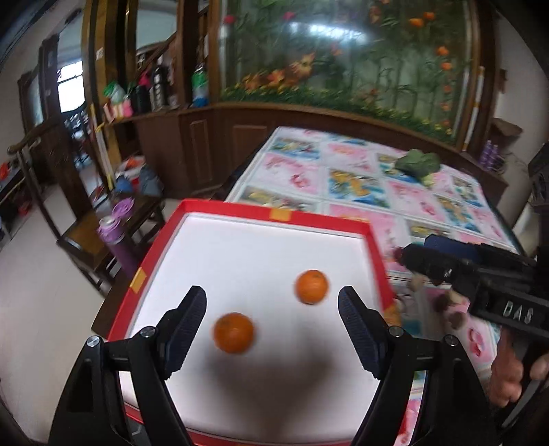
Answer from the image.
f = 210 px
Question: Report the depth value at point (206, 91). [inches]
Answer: approximately 44 inches

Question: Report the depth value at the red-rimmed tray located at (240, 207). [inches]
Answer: approximately 11 inches

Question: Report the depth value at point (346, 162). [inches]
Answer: approximately 19 inches

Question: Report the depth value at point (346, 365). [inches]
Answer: approximately 6 inches

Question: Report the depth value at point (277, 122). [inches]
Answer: approximately 48 inches

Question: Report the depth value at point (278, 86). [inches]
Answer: approximately 44 inches

